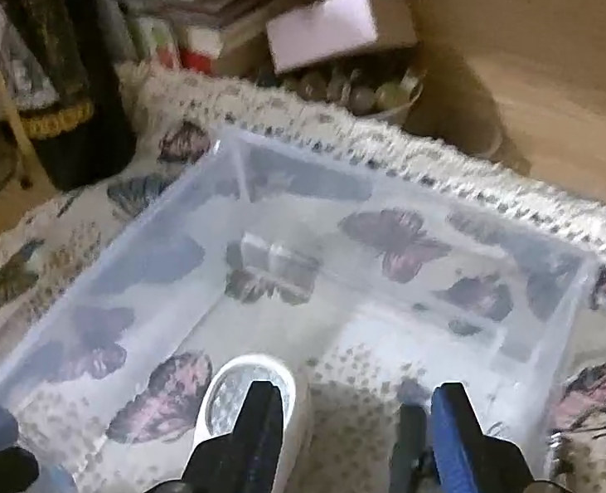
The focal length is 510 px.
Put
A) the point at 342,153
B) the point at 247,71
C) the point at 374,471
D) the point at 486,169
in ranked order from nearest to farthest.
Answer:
the point at 374,471 → the point at 486,169 → the point at 342,153 → the point at 247,71

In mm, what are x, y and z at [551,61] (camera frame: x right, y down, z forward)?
(155, -121, 284)

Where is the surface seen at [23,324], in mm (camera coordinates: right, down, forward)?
(-154, 40, 250)

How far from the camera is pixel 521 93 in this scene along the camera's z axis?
12.21 inches

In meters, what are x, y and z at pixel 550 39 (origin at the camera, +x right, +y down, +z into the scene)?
(0.151, -0.132, 0.276)

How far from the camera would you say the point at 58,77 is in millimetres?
281

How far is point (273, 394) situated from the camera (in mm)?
111

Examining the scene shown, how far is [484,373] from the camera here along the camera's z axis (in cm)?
21.4

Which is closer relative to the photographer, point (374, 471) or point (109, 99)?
point (374, 471)

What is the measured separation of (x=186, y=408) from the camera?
21.3 cm

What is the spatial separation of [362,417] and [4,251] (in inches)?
9.96

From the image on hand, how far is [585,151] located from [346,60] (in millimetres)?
171

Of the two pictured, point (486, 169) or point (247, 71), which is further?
point (247, 71)

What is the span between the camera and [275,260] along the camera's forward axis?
0.266 metres

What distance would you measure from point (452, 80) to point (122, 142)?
0.234 metres

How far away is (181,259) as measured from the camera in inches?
8.80

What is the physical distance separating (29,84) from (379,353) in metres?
0.260

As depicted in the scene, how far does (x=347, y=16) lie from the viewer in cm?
27.1

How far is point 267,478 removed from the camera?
0.087 m

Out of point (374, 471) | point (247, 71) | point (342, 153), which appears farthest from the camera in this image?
point (247, 71)

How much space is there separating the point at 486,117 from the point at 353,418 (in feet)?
0.770

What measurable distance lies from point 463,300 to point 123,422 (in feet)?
0.534
